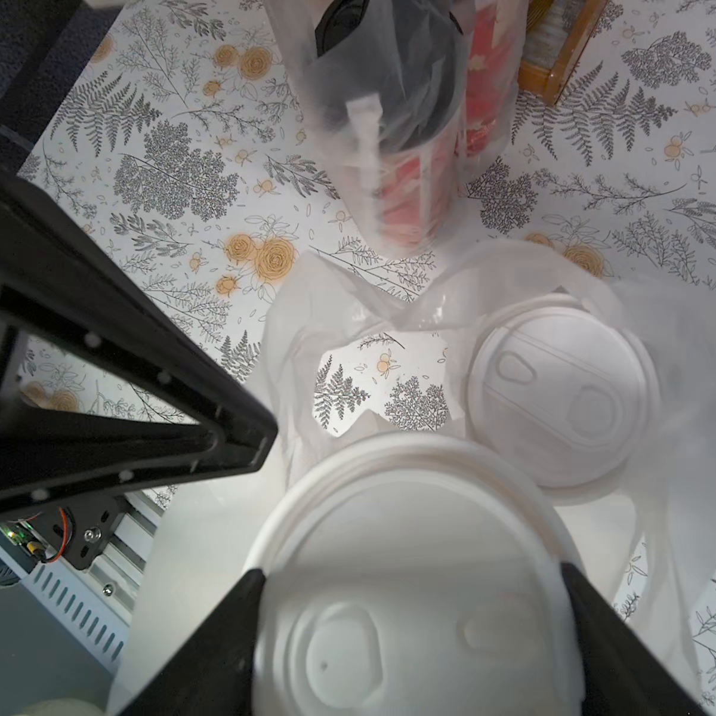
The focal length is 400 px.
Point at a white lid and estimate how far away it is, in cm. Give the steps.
Location: (409, 550)
Edge pixels: (267, 574), (560, 574)
Size in pixels = 560 - 267 = 293 px
Real size ≈ 6.6 cm
Depth = focal length · real size / size in pixels = 400 · 6.6 / 293 = 9.0 cm
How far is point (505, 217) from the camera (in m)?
0.38
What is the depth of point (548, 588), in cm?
8.7
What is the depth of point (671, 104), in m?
0.37
